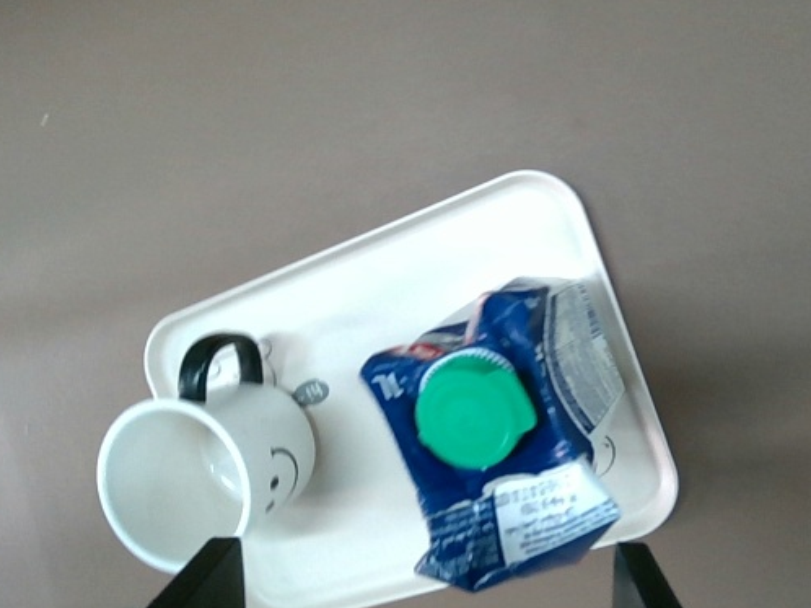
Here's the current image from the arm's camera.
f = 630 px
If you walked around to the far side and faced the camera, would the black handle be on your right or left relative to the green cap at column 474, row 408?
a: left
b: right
b
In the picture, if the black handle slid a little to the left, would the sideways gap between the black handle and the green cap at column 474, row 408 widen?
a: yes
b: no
a
